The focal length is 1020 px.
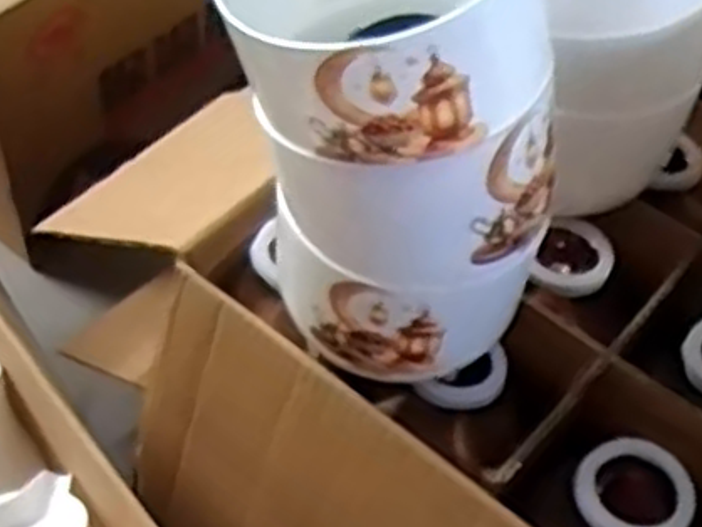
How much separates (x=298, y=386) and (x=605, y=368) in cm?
17.6

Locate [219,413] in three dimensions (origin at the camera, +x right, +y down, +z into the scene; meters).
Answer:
(-0.086, 0.097, 0.666)

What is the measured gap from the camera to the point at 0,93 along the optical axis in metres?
0.94

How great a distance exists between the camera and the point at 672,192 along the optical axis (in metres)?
0.75

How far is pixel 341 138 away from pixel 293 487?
287mm

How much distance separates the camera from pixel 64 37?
967 mm

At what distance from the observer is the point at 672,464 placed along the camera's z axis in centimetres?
58.3

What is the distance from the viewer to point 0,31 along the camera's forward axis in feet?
2.86

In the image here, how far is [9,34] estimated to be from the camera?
0.88 metres

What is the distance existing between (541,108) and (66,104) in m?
0.69

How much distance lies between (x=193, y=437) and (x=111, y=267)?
1.766 ft

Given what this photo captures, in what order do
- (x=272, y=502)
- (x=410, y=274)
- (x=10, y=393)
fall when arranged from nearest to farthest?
(x=410, y=274)
(x=272, y=502)
(x=10, y=393)

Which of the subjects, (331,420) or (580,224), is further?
(580,224)

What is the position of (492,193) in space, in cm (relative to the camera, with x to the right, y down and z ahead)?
(6.3, -3.2, 47.1)

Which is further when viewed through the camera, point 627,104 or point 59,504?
point 59,504

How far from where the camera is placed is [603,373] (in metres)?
0.62

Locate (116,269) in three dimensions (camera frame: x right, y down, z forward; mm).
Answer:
(-277, 8, 1189)

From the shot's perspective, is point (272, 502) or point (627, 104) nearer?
point (627, 104)

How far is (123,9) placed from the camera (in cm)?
103.1

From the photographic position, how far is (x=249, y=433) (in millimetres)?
656

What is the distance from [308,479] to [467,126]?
0.29 metres

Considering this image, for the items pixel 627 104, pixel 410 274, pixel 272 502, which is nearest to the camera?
pixel 410 274

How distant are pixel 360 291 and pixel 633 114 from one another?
20.6cm
